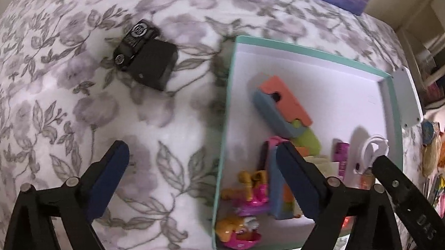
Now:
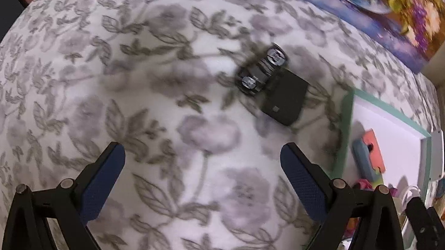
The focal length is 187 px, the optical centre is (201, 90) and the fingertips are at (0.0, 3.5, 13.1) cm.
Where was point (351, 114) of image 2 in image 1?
[233, 64]
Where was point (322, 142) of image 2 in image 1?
[208, 100]
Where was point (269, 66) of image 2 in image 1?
[132, 40]
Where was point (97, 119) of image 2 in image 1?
[28, 117]
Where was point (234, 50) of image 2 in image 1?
[116, 36]
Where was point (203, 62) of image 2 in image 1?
[90, 53]
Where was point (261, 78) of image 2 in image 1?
[128, 53]
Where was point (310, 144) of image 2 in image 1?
[192, 104]
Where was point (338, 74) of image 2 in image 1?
[224, 28]
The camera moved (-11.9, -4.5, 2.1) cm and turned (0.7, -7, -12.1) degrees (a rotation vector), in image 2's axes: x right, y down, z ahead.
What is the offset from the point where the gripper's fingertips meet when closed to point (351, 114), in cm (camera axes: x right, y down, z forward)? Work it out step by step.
Match in image 1: (233, 64)
Lens distortion: too large to triangulate
Estimated depth ≈ 17.0 cm
Right of the camera ≈ 17.9 cm
Down from the camera ≈ 2.8 cm
Offset = (right, down, depth) - fingertips = (17.9, 2.8, 17.0) - (0.0, 3.5, 13.1) = (17.9, -0.7, 3.9) cm
Between the fingers? no
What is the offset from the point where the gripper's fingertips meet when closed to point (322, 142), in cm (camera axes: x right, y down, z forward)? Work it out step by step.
Match in image 1: (208, 100)
Lens distortion: too large to triangulate
Estimated depth ≈ 18.9 cm
Right of the camera ≈ 14.8 cm
Down from the camera ≈ 6.3 cm
Offset = (right, down, depth) - fingertips = (14.8, 6.3, 18.9) - (0.0, 3.5, 13.1) = (14.8, 2.8, 5.8) cm
Between the fingers? no
